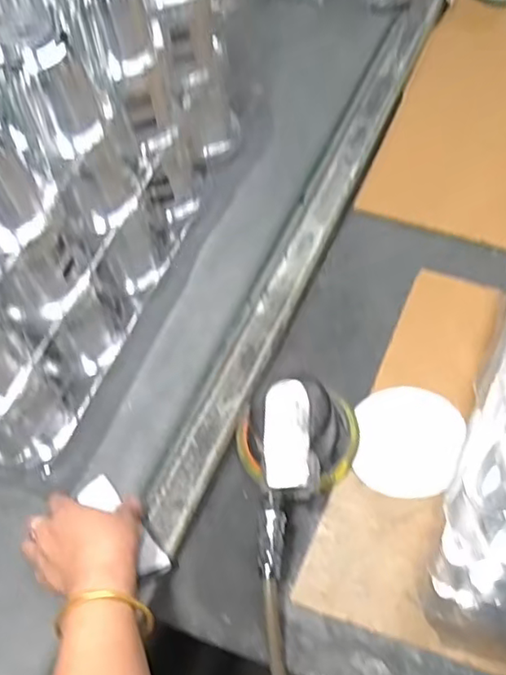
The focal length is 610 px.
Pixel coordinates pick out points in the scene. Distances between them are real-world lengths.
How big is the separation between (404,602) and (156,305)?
0.405 metres

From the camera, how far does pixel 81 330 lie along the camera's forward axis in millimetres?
652

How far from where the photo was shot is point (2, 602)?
520mm

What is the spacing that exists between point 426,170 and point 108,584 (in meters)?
0.630

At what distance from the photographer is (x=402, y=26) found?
995mm

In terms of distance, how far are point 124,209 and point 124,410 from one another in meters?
0.196

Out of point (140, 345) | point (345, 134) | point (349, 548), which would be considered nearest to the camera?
point (349, 548)

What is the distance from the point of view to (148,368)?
656 millimetres

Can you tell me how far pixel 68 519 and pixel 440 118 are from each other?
2.198 feet

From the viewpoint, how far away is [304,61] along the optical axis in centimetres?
101.0

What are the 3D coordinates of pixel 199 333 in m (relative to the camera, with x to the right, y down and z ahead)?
(-0.053, 0.007, 0.678)

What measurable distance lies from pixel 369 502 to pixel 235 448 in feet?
0.470

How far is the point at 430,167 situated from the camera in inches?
32.14

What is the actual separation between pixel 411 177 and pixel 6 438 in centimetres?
56.5

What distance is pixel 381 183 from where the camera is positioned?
0.842 meters

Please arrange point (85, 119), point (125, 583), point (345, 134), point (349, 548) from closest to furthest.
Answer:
point (125, 583) < point (349, 548) < point (85, 119) < point (345, 134)

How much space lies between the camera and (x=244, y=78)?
2.796 feet

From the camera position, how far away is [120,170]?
26.71 inches

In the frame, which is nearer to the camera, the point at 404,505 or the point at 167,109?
the point at 404,505

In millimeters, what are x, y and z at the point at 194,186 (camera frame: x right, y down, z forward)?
(-60, -154, 790)

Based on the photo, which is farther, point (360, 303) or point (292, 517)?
point (360, 303)

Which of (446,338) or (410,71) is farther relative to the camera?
(410,71)

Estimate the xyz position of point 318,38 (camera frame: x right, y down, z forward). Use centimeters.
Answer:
(10.4, -39.5, 102.6)
